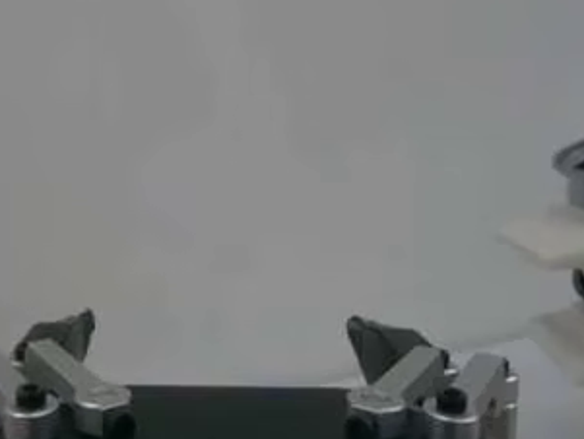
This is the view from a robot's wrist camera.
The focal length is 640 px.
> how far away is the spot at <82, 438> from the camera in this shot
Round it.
15 centimetres
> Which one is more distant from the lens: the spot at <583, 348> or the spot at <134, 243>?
The spot at <134, 243>
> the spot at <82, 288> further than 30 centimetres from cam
Yes
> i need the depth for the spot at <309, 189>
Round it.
68 centimetres
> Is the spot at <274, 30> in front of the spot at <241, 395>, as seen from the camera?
No
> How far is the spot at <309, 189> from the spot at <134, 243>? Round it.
19 centimetres
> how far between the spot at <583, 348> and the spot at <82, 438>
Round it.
30 centimetres
